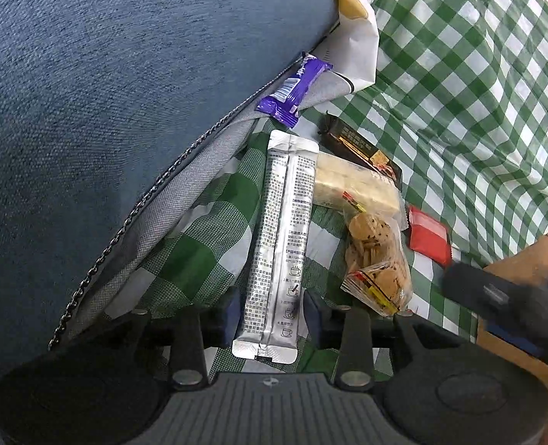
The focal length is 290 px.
| camera distance the red packet at pixel (428,237) minus the purple bar at pixel (294,90) | 1.6 inches |
| camera distance the black bar at pixel (361,147) minus the long silver sachet at pixel (280,237) | 4.2 inches |
| camera distance the pale bar at pixel (357,187) minus the blue cushion at pixel (108,103) | 6.4 inches |
